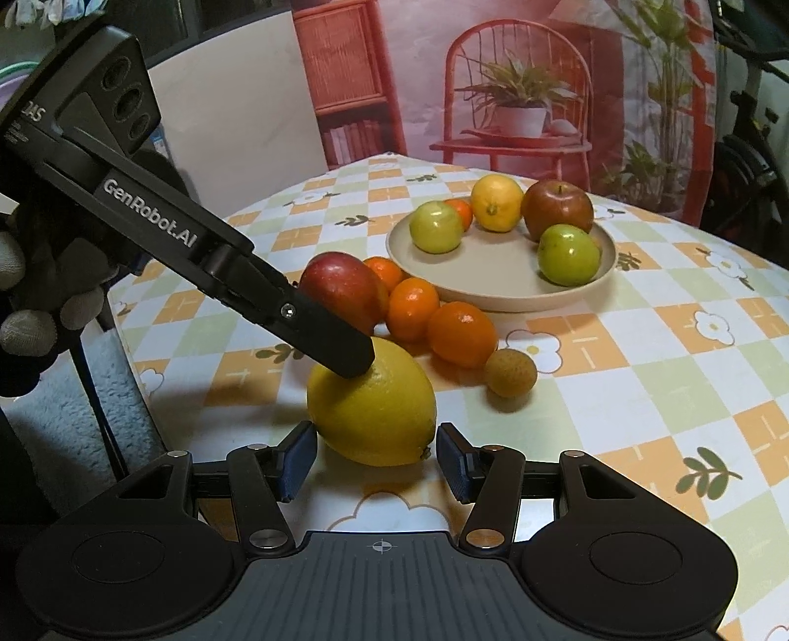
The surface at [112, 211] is 14.6 cm above the work surface.
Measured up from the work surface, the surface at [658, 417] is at 0.0 cm.
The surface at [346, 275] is 5.8 cm above the work surface.
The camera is 15.7 cm above the work surface.
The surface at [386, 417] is 5.2 cm above the work surface.
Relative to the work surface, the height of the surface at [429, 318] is 2.1 cm.
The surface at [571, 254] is 3.4 cm above the work surface.
